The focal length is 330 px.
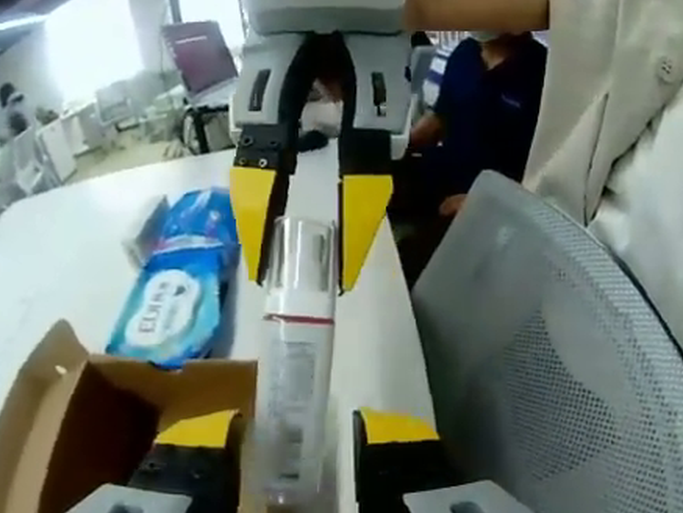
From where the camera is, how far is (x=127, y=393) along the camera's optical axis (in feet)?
0.700

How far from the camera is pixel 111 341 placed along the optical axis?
26.0 centimetres

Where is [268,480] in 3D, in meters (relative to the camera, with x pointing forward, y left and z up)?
(0.105, 0.026, -0.088)

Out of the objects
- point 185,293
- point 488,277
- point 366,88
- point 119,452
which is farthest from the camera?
point 185,293

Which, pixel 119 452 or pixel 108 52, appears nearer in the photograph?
pixel 119 452

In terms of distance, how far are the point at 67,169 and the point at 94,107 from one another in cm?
105.9

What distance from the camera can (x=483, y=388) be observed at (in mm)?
255

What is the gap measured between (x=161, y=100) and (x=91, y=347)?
231.8 cm

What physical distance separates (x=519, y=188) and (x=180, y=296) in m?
0.341

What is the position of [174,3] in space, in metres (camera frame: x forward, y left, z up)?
(0.657, 0.451, 0.748)

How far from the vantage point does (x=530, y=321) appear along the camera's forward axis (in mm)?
227

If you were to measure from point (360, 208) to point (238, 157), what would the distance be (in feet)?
0.184

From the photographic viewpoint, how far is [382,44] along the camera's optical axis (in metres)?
0.138

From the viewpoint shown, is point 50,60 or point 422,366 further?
point 50,60

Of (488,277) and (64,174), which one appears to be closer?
(488,277)

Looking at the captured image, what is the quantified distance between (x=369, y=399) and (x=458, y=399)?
0.089m

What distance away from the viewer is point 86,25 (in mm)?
2779

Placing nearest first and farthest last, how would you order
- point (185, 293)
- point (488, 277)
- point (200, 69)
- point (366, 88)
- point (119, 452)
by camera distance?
point (366, 88) < point (119, 452) < point (488, 277) < point (185, 293) < point (200, 69)

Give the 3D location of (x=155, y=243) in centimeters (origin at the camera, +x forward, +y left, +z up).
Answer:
(39.4, 24.8, 2.0)

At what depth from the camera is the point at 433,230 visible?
0.812 metres

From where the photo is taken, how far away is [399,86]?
13.6cm

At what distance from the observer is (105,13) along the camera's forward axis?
109.60 inches

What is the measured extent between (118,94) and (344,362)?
4.751m
